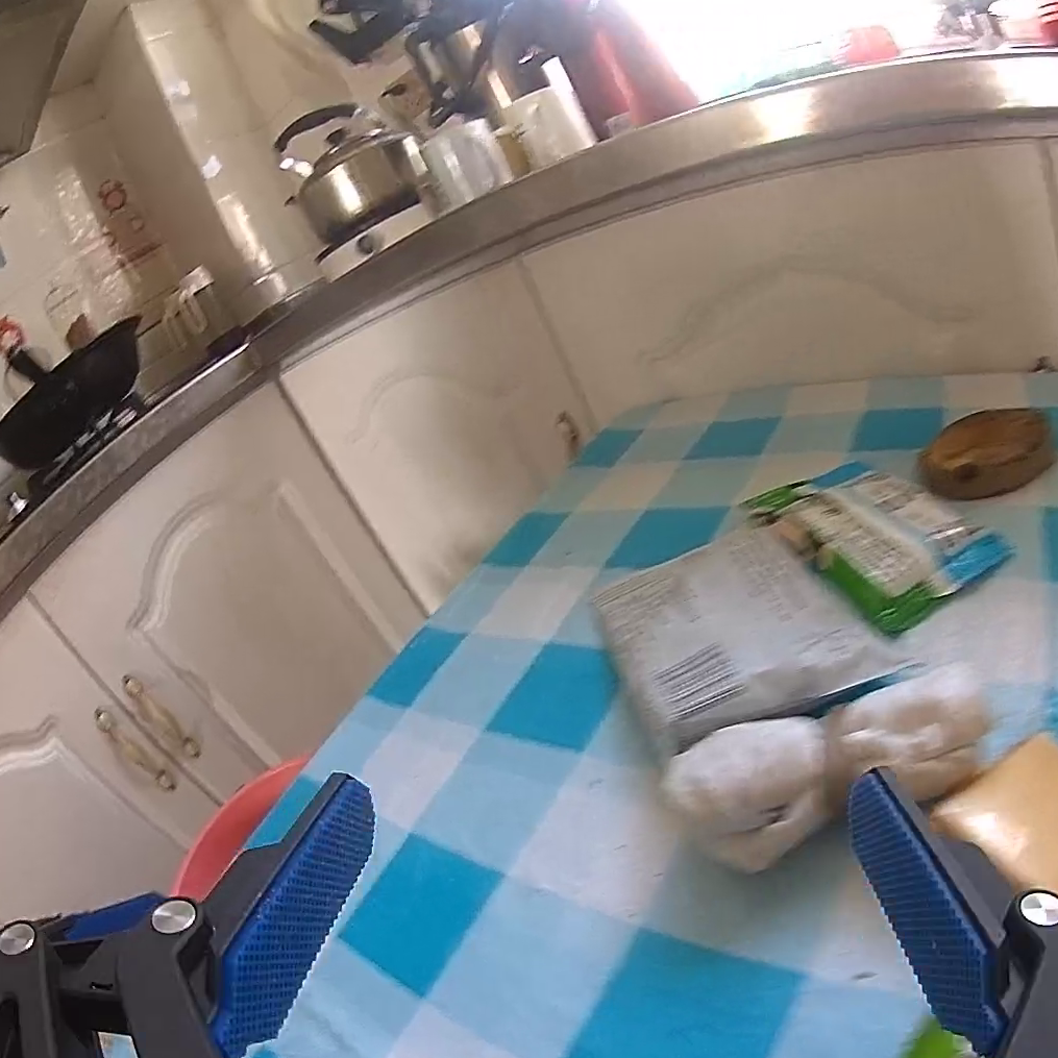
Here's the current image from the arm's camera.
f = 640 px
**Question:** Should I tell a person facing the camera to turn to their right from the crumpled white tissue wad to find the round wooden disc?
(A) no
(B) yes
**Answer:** A

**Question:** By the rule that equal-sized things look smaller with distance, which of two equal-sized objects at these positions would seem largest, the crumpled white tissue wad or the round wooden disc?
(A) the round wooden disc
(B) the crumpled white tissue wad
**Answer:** B

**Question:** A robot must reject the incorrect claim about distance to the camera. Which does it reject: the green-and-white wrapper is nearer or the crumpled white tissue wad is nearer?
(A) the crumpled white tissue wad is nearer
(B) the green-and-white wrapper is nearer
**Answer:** B

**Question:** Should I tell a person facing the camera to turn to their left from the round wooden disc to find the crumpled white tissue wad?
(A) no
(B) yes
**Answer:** A

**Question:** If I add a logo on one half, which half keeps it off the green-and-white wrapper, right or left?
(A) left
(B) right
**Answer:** A

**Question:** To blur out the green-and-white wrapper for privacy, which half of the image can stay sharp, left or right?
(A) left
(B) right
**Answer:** A

